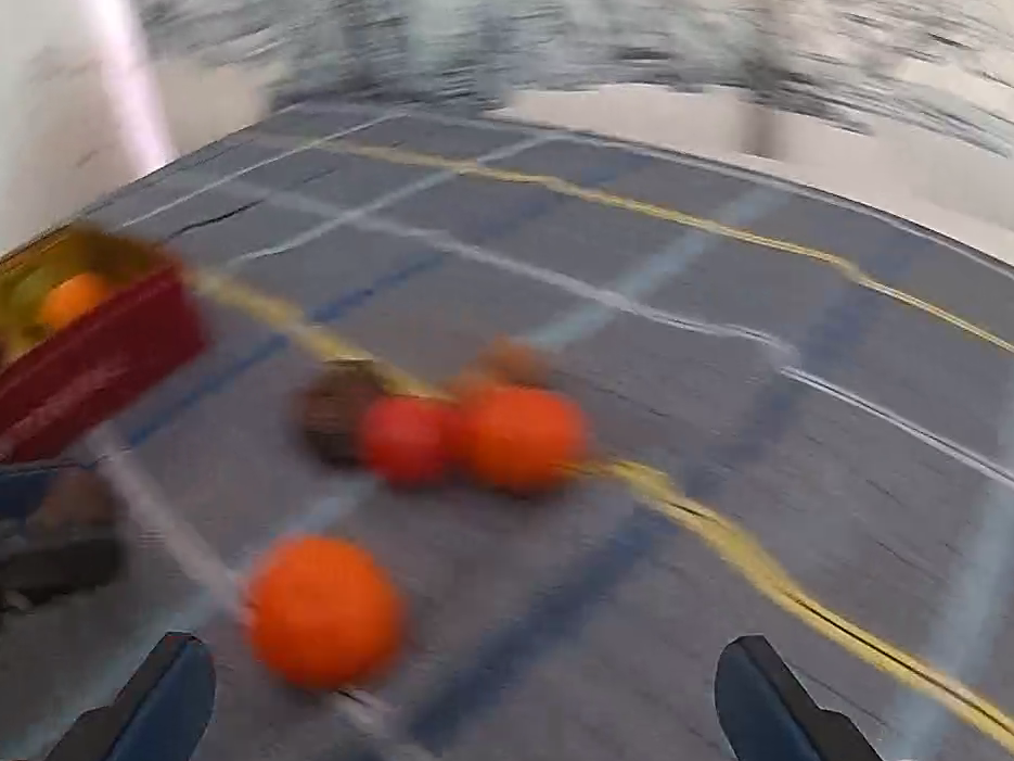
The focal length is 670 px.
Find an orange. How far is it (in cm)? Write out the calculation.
Pixel: (325, 609)
Endpoints: (243, 614), (406, 614)
Span in pixels = 406 - 243 = 163 px
True span ≈ 4.3 cm
Depth = focal length × true span / span in pixels = 670 × 4.3 / 163 = 17.7 cm
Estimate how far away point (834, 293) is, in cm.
29.9
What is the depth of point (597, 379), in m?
0.265
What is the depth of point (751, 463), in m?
0.220
